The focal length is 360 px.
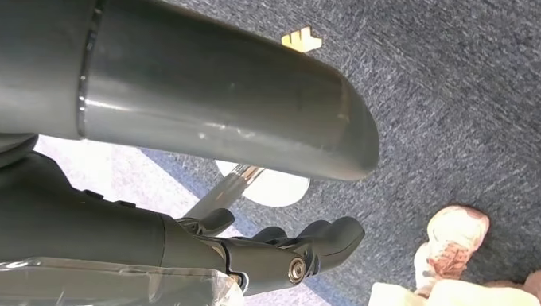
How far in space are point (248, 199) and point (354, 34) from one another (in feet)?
2.397

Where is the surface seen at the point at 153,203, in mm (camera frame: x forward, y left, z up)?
(1744, 573, -248)

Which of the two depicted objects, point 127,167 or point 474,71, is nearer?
point 474,71

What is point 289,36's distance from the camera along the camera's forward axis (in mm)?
795

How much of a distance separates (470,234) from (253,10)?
69.6cm

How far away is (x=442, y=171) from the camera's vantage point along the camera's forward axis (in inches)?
30.95

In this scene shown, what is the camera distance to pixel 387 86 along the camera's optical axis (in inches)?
29.19

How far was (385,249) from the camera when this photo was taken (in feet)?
3.430

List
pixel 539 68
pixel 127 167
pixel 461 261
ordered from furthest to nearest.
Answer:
1. pixel 127 167
2. pixel 461 261
3. pixel 539 68

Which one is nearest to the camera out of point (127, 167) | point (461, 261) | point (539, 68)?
point (539, 68)

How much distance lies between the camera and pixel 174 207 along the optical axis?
5.381ft

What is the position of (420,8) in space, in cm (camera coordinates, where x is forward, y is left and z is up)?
(62.2, -26.6, 25.7)

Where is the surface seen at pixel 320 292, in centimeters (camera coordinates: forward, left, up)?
(139.8, -19.4, -54.5)

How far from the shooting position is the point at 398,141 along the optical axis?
0.805m

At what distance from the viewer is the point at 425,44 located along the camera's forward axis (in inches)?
25.68

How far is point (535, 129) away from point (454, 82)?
16.0 centimetres

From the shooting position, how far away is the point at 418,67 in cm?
68.5

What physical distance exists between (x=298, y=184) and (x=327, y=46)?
43.7cm

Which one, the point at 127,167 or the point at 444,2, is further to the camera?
the point at 127,167

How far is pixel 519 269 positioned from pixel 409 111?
0.462 meters

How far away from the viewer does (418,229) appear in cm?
92.3

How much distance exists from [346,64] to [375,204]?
40.1cm

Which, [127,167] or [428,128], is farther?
[127,167]
